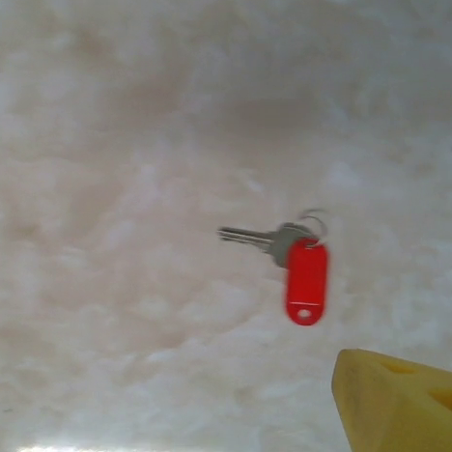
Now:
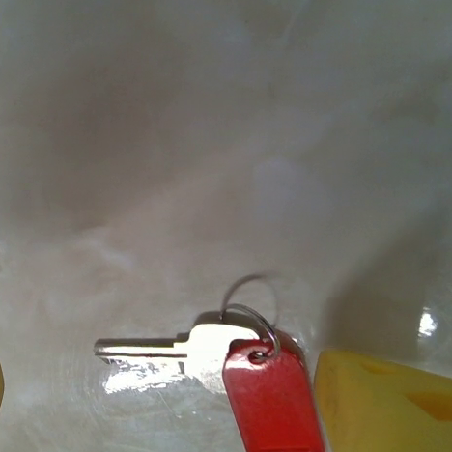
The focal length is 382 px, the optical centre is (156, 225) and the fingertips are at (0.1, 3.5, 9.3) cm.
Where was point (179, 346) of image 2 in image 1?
[267, 237]
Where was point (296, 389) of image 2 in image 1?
[321, 265]
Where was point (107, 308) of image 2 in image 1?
[237, 210]
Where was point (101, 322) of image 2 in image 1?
[232, 216]
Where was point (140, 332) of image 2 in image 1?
[249, 227]
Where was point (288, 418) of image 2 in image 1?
[313, 281]
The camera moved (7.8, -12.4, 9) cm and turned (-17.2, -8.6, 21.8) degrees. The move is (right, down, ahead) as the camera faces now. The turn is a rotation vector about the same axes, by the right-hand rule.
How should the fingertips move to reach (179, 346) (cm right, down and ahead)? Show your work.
Match in image 1: (267, 237)
Lens distortion: small
With the camera's turn undone = (267, 237) rotated by (17.2, 8.6, -21.8) degrees = (313, 60)
Disparity in y = 60 - 346 = -286 px
Pixels from centre = 60 - 225 = -165 px
Depth = (focal length * move down - pixels from centre * move ahead) / disparity = (382 * (-12.4) - (-165) * 9) / (-286) = (-4736.8 - (-1485)) / (-286) = -3251.8 / (-286) = 11.4 cm
Right of the camera = (x - centre x) * depth / focal length = (179 - 156) * 11.4 / 382 = 0.7 cm
Down from the camera = (y - centre y) * depth / focal length = (346 - 225) * 11.4 / 382 = 3.6 cm
Offset = (right, down, depth) - fingertips = (0.7, 3.6, 11.4) - (0.1, 3.5, 9.3) = (0.6, 0.1, 2.1) cm
Would the fingertips close on that exact spot? no
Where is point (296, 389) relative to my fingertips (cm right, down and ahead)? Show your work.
Match in image 1: (321, 265)
Lens distortion: small
With the camera's turn undone = (321, 265) rotated by (17.2, 8.6, -21.8) degrees = (382, 65)
Disparity in y = 65 - 389 = -324 px
Pixels from centre = 65 - 225 = -160 px
Depth = (focal length * move down - pixels from centre * move ahead) / disparity = (382 * (-12.4) - (-160) * 9) / (-324) = (-4736.8 - (-1440)) / (-324) = -3296.8 / (-324) = 10.2 cm
Right of the camera = (x - centre x) * depth / focal length = (296 - 156) * 10.2 / 382 = 3.7 cm
Down from the camera = (y - centre y) * depth / focal length = (389 - 225) * 10.2 / 382 = 4.4 cm
Offset = (right, down, depth) - fingertips = (3.7, 4.4, 10.2) - (0.1, 3.5, 9.3) = (3.6, 0.9, 0.9) cm
Would the fingertips close on that exact spot? maybe
